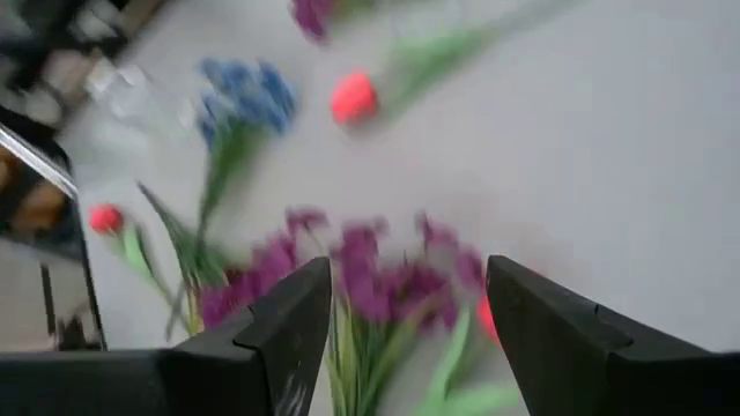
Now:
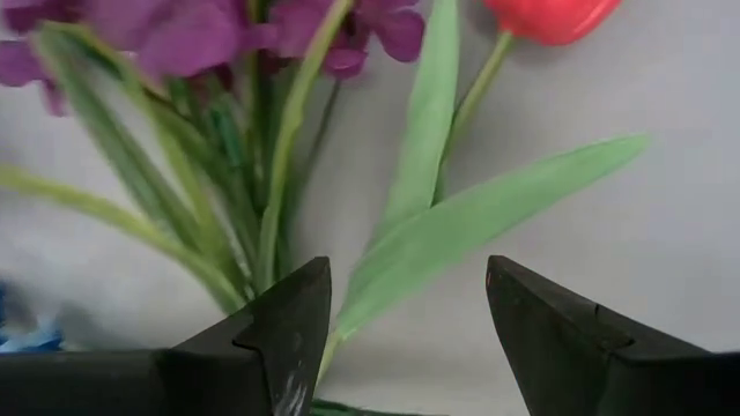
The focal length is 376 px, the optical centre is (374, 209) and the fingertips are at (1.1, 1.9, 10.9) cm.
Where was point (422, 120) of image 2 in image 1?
[446, 358]
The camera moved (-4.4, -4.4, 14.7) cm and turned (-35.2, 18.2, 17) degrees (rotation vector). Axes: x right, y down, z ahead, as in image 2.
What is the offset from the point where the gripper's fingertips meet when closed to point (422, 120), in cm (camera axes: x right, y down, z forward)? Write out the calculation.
Same point in image 1: (446, 358)
Lens distortion: small
With the camera's turn undone = (446, 358) rotated by (35.2, -18.2, -17) degrees = (327, 111)
Shift in x = 327 - 422 = -95 px
Pixels from centre = 327 - 374 = -47 px
Depth = (focal length · move right - pixels from centre · move ahead) / shift = (376 · (-4.4) - (-47) · 14.7) / (-95) = (-1654.4 - (-690.9)) / (-95) = -963.5 / (-95) = 10.1 cm
Right of the camera = (x - centre x) · depth / focal length = (422 - 374) · 10.1 / 376 = 1.3 cm
Down from the camera = (y - centre y) · depth / focal length = (120 - 209) · 10.1 / 376 = -2.4 cm
From the fingertips = (right, down, depth) - fingertips = (1.3, -2.4, 10.1) - (1.1, 1.9, 10.9) = (0.2, -4.3, -0.8) cm
Between the fingers? no
